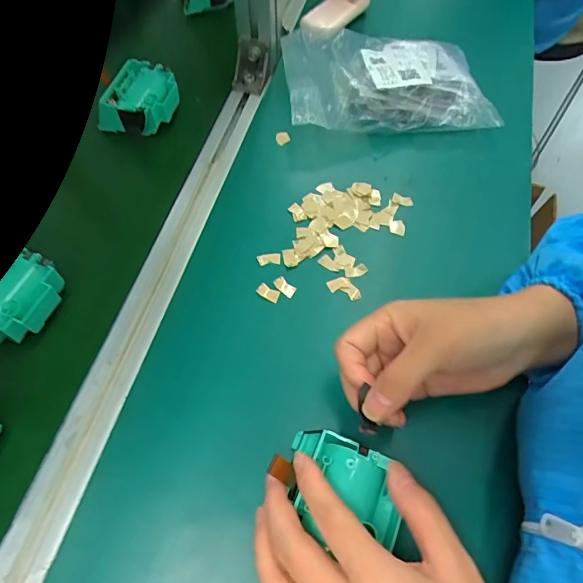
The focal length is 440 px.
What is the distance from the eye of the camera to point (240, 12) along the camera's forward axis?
46.1cm

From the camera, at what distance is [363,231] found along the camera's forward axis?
0.411 metres

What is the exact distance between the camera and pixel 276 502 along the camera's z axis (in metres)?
0.264

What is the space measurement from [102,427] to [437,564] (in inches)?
9.54

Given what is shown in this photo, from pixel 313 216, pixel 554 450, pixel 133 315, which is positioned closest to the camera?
pixel 554 450

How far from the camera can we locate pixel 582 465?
0.728 ft

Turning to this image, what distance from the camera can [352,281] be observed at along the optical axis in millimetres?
389

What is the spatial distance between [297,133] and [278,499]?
13.50 inches

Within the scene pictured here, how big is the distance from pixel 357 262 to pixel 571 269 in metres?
0.164

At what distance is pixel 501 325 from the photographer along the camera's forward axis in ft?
0.911

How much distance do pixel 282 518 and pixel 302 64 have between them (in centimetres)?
43.4

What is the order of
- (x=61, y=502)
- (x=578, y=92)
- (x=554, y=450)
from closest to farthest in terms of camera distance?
(x=554, y=450) < (x=61, y=502) < (x=578, y=92)

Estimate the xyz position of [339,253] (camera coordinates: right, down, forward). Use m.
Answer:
(0.044, -0.035, 0.399)

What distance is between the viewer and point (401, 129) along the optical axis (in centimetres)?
46.0

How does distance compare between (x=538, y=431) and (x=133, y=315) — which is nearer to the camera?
(x=538, y=431)

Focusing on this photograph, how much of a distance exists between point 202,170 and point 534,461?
37.6 cm

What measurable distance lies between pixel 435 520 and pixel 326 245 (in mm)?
238

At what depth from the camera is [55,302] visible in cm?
35.9

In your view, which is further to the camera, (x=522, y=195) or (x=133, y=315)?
(x=522, y=195)

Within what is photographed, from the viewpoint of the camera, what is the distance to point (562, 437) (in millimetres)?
239

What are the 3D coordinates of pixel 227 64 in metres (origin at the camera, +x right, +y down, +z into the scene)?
(-0.081, -0.288, 0.561)

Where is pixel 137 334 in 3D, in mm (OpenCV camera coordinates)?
(-126, 36, 364)

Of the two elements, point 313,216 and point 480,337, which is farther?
point 313,216
